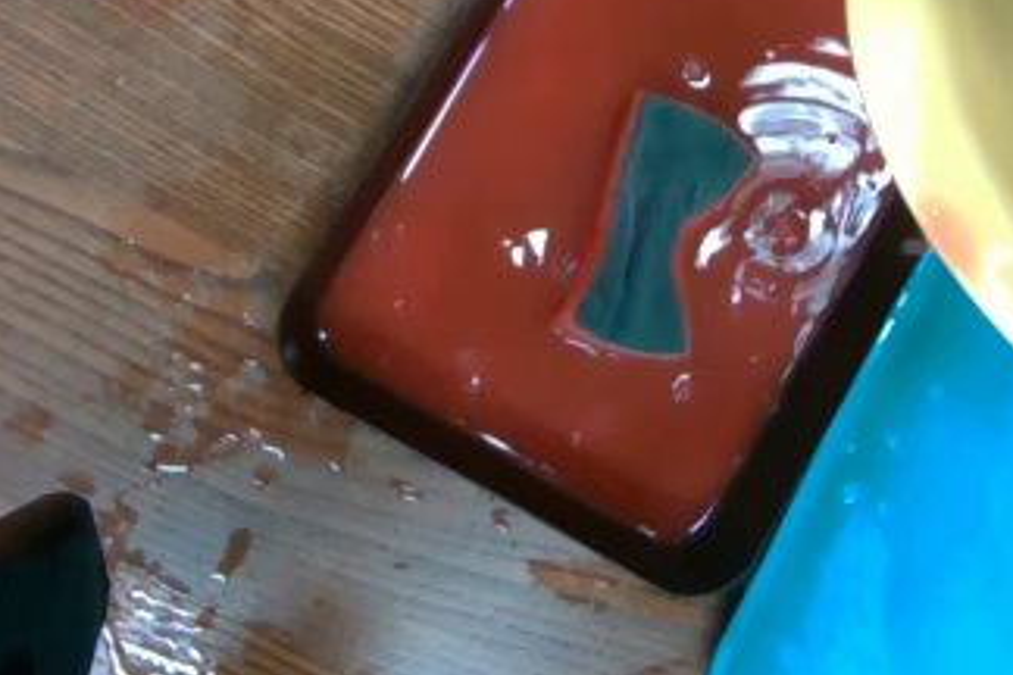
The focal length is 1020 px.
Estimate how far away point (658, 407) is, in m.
0.387
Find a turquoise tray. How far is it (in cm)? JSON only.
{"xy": [939, 598], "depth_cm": 40.4}
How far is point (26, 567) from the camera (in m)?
0.082
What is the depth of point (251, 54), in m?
0.372
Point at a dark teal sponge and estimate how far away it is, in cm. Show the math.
Position in the image: (658, 223)
Edge pixels: (627, 349), (700, 113)
Size in pixels = √((700 − 627)² + (349 − 113)²) = 247 px
Real size ≈ 9.4 cm
Depth = focal length × real size ÷ size in pixels = 1020 × 9.4 ÷ 247 = 38.8 cm
